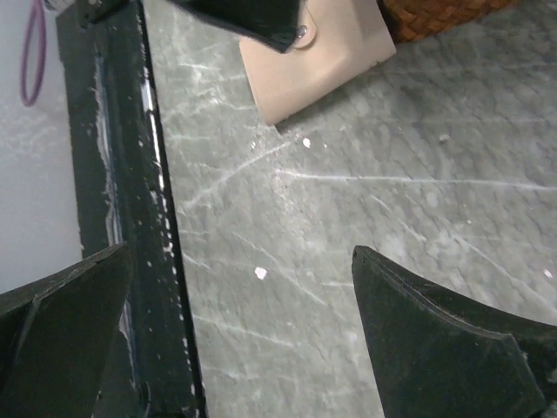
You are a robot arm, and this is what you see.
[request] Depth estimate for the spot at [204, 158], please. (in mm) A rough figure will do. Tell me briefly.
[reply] Roughly 331 millimetres.
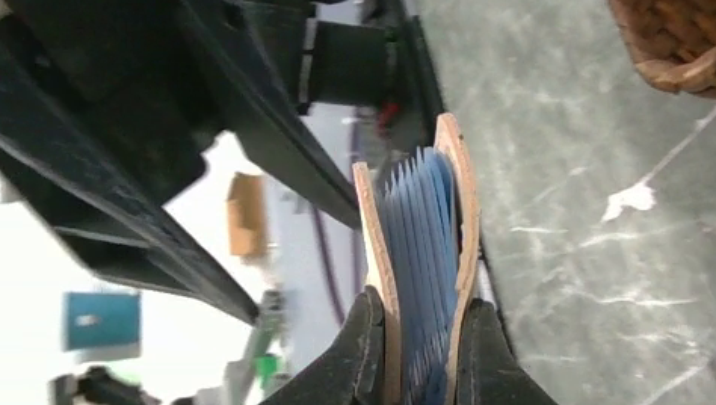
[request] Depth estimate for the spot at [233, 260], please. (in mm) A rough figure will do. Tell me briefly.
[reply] Roughly 3018 millimetres.
